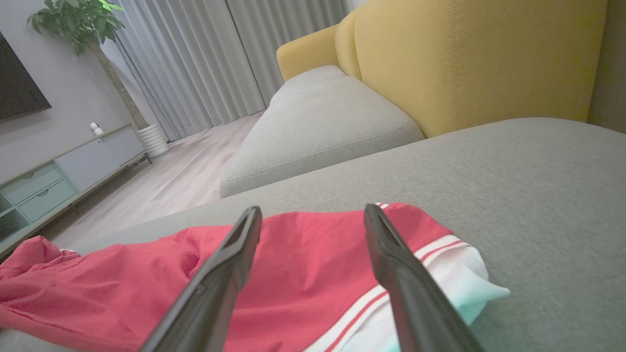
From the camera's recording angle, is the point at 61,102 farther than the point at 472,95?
Yes

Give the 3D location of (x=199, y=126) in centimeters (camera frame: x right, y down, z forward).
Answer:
(-171.5, -75.5, 387.3)

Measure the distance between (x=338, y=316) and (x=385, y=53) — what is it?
0.89 meters

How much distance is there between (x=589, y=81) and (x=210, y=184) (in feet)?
5.70

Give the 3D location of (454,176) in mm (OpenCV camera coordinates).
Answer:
(165, 0, 299)

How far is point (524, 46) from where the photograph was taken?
46.1 cm

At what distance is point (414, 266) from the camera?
73 mm

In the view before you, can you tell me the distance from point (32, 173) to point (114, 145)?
83.1 centimetres

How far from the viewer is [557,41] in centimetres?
45.5

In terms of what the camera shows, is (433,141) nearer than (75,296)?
No

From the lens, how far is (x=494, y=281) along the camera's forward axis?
17.4 cm

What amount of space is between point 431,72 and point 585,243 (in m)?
0.47

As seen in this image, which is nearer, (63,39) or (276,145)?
(276,145)

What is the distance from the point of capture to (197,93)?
12.033 ft

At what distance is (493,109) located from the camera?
1.680 feet

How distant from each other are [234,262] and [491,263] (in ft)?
0.64

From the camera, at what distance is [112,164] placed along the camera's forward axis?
2.39 m

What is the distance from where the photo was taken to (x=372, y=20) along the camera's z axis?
3.226 ft

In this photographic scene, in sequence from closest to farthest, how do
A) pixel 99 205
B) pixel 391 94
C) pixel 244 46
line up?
1. pixel 391 94
2. pixel 99 205
3. pixel 244 46

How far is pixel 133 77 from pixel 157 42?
1.982 ft

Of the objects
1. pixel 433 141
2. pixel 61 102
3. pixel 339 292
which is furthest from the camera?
pixel 61 102

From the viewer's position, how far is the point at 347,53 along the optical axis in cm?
167.3

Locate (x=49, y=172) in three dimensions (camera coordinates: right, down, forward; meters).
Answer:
(-1.987, -0.028, 1.817)
